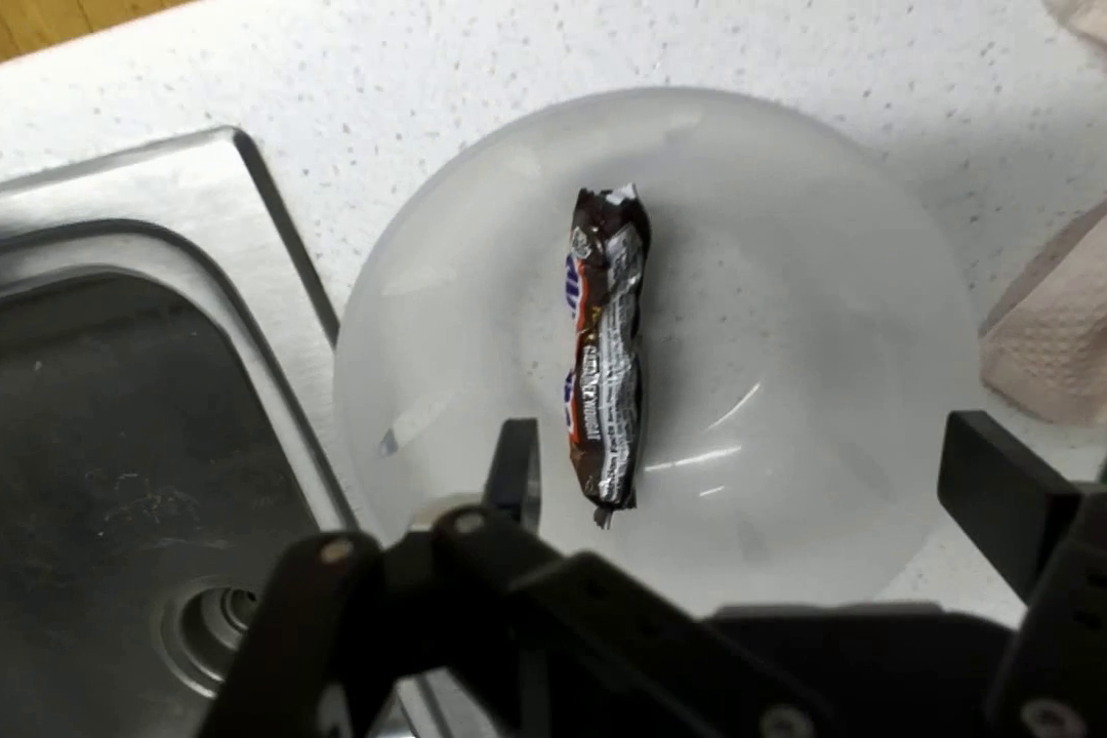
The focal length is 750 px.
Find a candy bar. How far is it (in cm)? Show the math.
Location: (608, 349)
Endpoints: (595, 523), (611, 190)
Apparent size = √((611 − 595)² + (523 − 190)²) = 333 px
True size ≈ 13.5 cm
Depth = focal length × true size ÷ apparent size = 750 × 13.5 ÷ 333 = 30.4 cm
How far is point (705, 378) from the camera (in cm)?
31.7
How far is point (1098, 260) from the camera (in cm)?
29.1
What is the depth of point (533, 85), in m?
0.275
